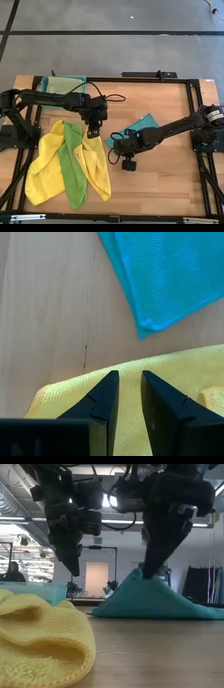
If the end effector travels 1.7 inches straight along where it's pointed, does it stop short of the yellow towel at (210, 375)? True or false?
True
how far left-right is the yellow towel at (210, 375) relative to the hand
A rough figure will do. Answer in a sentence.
The TCP must translate sideways to align with the yellow towel at (210, 375), by 3 inches to the right.
